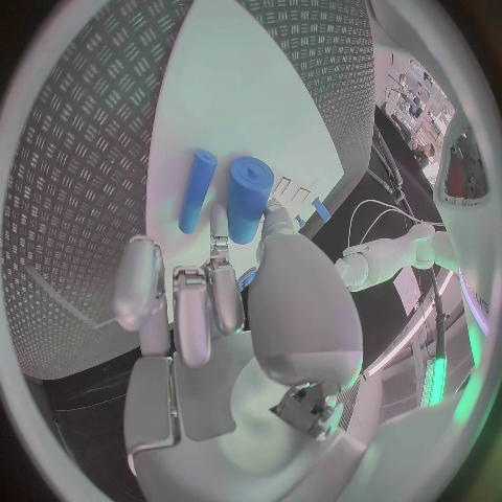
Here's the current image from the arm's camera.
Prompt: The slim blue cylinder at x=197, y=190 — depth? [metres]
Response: 0.08

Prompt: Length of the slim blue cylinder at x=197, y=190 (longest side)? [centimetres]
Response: 5

